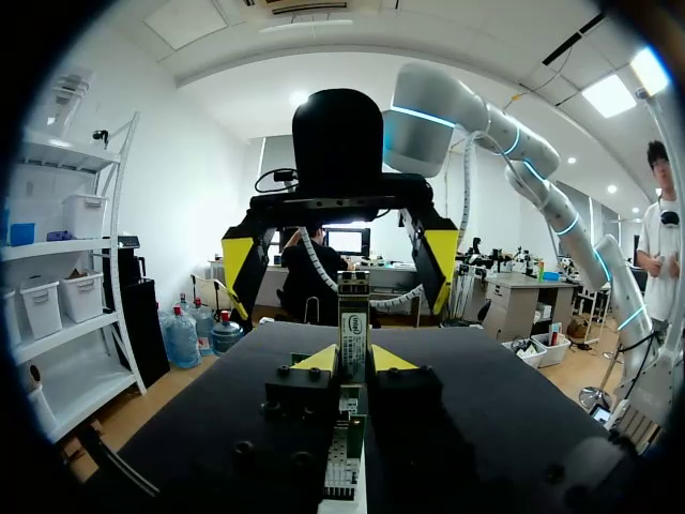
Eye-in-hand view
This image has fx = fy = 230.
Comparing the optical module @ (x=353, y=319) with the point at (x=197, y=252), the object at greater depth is the point at (x=197, y=252).
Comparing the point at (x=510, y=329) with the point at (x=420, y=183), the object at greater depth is the point at (x=510, y=329).
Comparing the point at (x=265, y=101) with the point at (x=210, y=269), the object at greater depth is the point at (x=210, y=269).
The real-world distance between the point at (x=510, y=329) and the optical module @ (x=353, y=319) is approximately 2.08 m.
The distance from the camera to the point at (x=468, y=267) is 2.22 m.
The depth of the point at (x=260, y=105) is 2.00 m.
